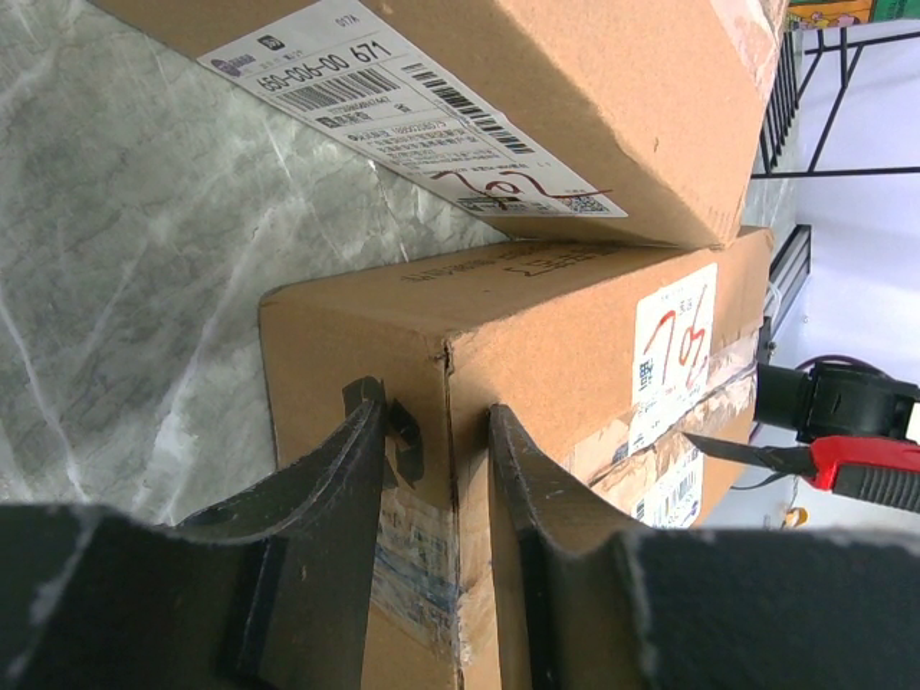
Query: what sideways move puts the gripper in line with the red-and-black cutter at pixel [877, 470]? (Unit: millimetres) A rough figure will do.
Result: 165 mm to the right
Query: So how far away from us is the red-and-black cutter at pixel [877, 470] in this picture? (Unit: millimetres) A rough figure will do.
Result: 211 mm
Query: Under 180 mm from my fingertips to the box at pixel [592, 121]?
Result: Yes
